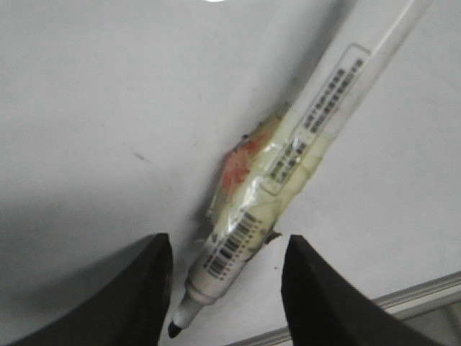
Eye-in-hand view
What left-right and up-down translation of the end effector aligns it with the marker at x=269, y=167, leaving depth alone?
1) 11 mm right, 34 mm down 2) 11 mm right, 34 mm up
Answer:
2) 11 mm right, 34 mm up
